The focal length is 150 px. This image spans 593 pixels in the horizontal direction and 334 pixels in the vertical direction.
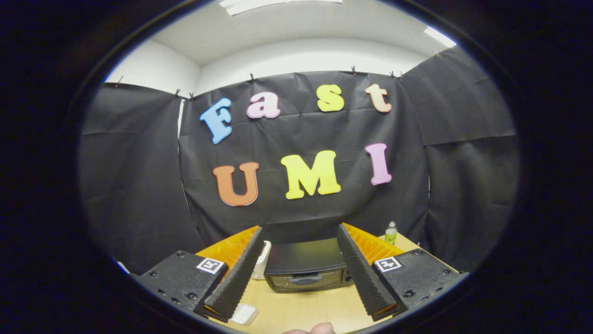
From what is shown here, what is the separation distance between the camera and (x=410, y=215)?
84.6 centimetres

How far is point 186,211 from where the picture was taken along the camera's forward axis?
727 millimetres

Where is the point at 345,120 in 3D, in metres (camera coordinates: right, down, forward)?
(0.297, -0.374, 0.916)

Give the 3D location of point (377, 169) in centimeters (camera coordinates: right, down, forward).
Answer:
(49.7, 0.2, 88.1)

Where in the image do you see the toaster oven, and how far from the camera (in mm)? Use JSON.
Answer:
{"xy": [306, 268], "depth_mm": 378}

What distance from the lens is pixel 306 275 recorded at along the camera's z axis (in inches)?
14.09

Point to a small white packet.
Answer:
(244, 314)

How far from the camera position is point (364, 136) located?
90.3 centimetres

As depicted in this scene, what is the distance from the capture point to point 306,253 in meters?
0.476

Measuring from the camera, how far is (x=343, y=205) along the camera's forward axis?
33.96 inches

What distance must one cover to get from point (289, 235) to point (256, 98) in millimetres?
1054

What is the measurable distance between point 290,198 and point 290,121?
54.4cm

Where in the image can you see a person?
[319, 329]

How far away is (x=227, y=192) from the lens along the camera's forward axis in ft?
2.744

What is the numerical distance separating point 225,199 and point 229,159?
285 mm

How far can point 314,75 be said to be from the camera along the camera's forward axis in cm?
90.5

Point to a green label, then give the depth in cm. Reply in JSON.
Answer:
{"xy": [390, 233], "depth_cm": 53.8}

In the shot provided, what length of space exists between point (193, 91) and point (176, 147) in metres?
0.676
